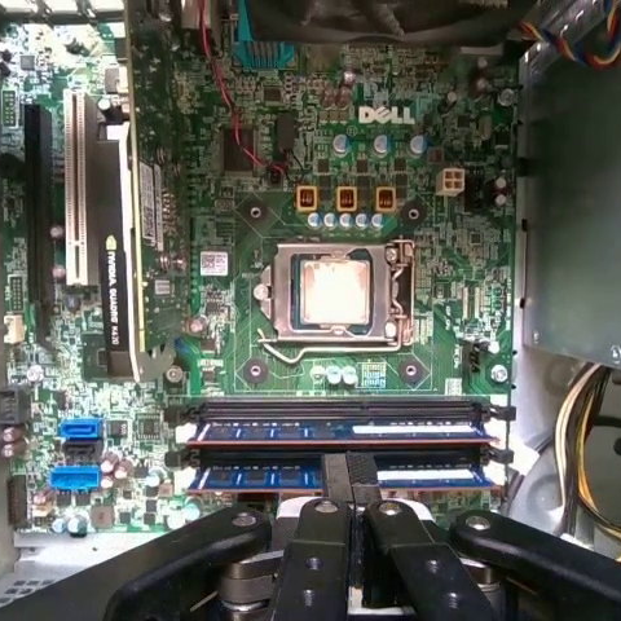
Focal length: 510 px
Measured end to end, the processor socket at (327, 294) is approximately 7.6 centimeters.
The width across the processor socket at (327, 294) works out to 4.7 centimeters.
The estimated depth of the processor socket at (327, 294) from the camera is 24.0 centimeters.
